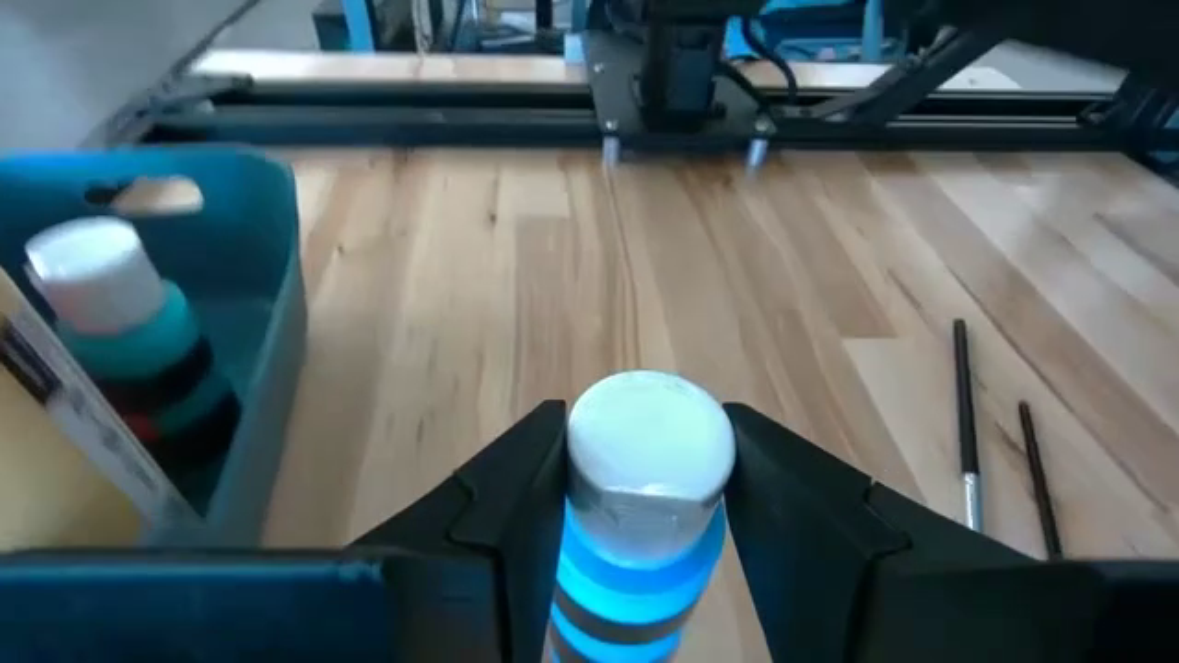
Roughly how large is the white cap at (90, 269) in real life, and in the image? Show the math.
Physical size: about 3.5 cm
Endpoints: (67, 222), (121, 330)
Apparent size = sqrt((121 - 67)^2 + (330 - 222)^2) = 121 px
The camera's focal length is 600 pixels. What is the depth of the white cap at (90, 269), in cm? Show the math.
Depth = focal length * physical size / apparent size = 600 * 3.5 / 121 = 17.4 cm
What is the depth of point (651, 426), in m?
0.093
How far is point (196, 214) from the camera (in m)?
0.267
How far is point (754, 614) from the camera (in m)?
0.201
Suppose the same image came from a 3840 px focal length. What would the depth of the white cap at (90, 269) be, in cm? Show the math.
Depth = focal length * physical size / apparent size = 3840 * 3.5 / 121 = 111.1 cm
